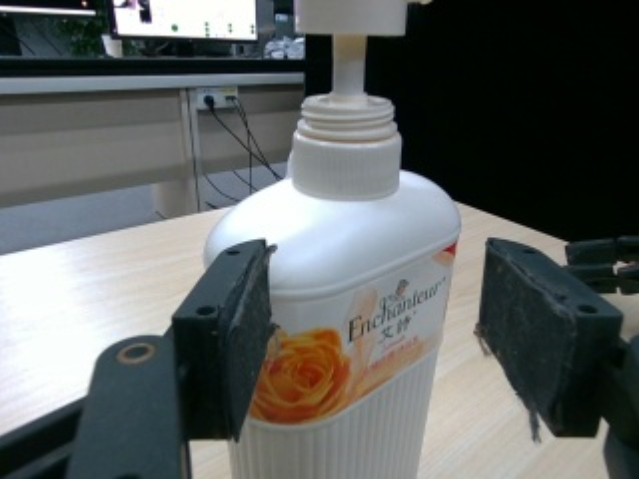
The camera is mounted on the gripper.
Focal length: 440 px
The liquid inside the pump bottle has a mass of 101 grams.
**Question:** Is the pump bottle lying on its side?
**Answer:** No, it is standing upright.

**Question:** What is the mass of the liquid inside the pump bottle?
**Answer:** 101 grams

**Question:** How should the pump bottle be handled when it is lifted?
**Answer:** Grip its body gently and keep it upright.

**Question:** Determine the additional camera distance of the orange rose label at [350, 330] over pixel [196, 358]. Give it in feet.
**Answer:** 0.2 ft

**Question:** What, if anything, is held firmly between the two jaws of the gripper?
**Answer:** Nothing; the jaws are open.

